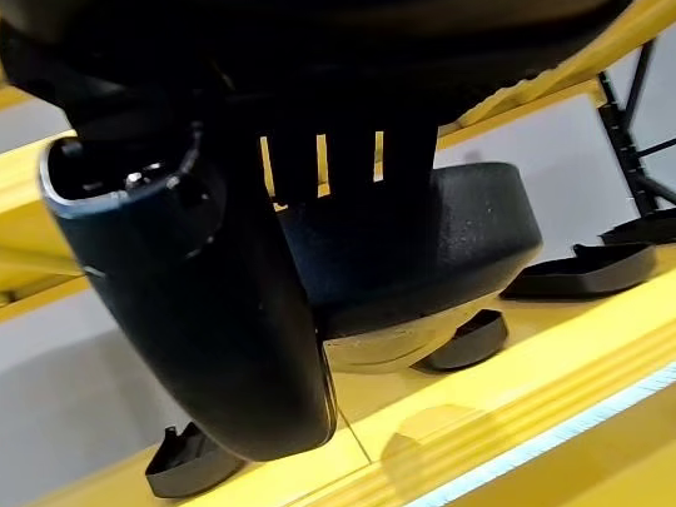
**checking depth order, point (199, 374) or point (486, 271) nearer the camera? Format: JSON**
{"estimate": "point (199, 374)"}

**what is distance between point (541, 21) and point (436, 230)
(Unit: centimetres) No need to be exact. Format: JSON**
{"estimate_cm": 4}

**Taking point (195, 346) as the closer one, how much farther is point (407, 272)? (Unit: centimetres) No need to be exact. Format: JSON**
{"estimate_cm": 2}

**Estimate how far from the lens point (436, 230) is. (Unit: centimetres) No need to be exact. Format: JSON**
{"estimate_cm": 8}

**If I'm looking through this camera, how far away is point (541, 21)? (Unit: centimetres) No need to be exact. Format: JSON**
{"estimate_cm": 5}

